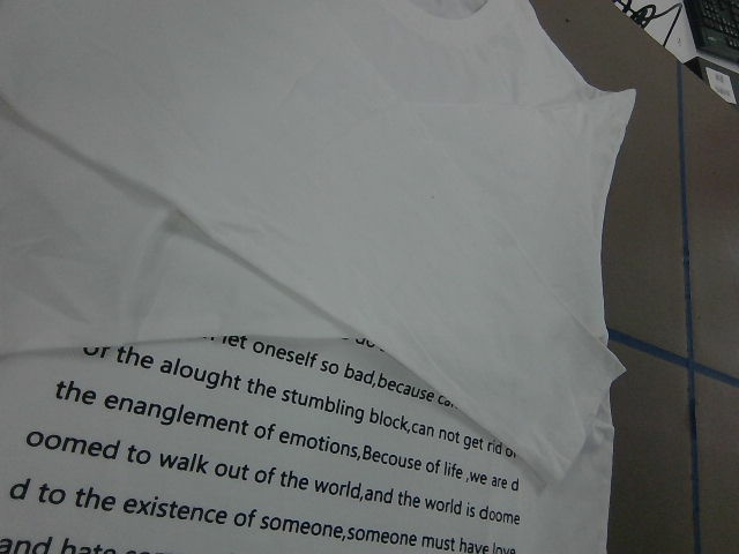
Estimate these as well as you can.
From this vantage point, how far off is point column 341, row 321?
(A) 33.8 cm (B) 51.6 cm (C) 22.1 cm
(A)
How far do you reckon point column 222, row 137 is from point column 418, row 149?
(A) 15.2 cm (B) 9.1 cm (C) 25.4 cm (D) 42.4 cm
(A)
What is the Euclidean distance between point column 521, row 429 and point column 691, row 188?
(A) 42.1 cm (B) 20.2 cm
(A)
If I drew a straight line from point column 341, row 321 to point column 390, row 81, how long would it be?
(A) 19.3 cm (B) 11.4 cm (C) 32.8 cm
(A)
